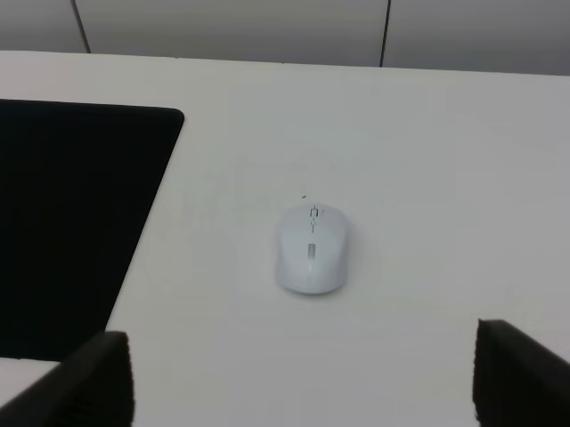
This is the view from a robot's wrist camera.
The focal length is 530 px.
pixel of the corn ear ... No corn ear visible
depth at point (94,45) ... 747 millimetres
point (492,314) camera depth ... 421 millimetres
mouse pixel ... (312,247)
